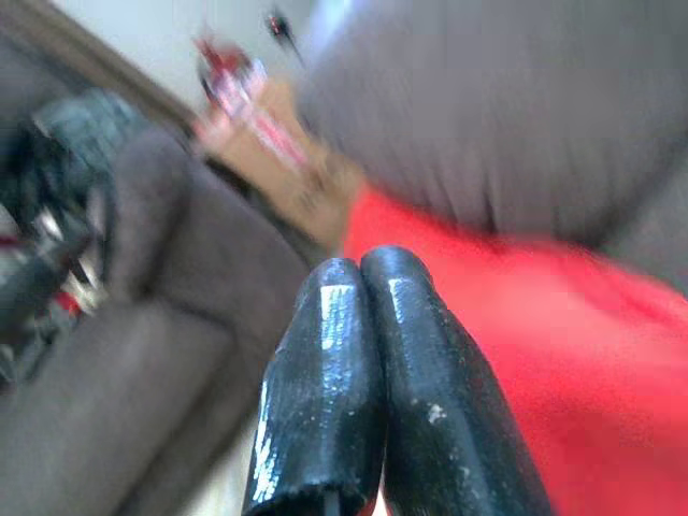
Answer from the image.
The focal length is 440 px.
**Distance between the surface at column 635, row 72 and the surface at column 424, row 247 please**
Around 152 millimeters.

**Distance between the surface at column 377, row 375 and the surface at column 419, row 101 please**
Around 219 millimeters.

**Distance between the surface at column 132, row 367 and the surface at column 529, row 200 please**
Around 832 millimeters.

